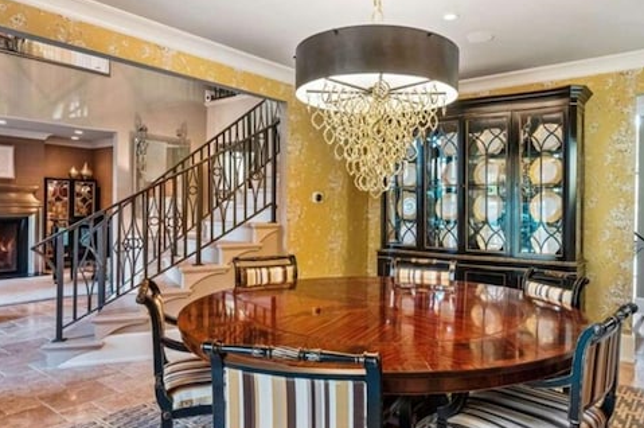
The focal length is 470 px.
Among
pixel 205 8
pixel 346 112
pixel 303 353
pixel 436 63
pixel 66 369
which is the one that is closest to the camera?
pixel 303 353

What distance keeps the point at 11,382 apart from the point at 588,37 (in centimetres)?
486

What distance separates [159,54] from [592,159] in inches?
142

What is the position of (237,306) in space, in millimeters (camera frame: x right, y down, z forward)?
(-411, 455, 2362)

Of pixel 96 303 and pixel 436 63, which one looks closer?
pixel 436 63

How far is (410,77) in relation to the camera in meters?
2.03

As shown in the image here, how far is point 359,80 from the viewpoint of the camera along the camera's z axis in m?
2.30

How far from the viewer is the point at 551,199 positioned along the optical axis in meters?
3.77

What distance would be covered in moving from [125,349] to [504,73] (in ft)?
13.5

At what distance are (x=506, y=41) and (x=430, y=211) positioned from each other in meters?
1.68

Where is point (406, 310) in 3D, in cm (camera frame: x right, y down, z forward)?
(41, 46, 224)

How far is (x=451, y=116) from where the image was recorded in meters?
4.27

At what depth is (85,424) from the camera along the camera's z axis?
284cm

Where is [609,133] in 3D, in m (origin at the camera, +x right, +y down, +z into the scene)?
(2.45, -0.68, 3.79)

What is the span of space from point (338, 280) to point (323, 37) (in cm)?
169

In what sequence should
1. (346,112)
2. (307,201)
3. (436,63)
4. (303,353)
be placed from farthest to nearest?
(307,201) > (346,112) > (436,63) > (303,353)

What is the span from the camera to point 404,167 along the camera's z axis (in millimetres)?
4622

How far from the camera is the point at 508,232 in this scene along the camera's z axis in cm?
394

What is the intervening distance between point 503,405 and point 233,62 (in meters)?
3.30

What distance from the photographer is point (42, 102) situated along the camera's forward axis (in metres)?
6.87

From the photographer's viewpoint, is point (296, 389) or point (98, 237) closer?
point (296, 389)

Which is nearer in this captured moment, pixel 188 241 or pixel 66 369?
pixel 66 369

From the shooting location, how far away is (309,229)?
4659mm
